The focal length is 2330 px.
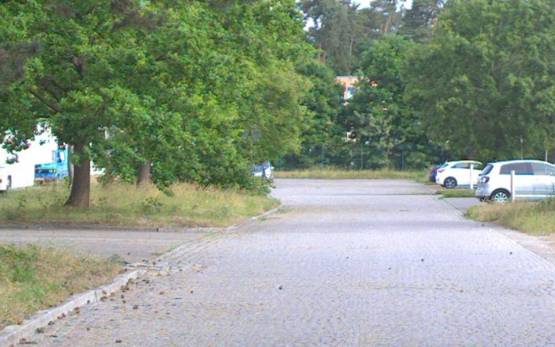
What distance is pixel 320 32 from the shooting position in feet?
179

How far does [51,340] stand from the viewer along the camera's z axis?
21.1 m

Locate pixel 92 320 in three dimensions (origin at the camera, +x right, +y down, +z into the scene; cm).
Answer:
(-186, 147, 2353)

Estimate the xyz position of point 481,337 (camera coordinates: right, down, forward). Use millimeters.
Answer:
(1828, 1455, 20807)

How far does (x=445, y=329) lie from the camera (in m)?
21.3

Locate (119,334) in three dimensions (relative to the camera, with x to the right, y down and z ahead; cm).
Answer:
(-147, 149, 2172)

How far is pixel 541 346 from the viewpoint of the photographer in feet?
65.2

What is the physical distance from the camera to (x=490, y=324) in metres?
22.4

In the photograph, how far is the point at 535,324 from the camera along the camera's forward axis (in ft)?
74.0

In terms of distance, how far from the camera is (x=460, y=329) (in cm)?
2137

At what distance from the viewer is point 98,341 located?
20.8m

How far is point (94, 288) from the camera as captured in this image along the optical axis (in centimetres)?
2617
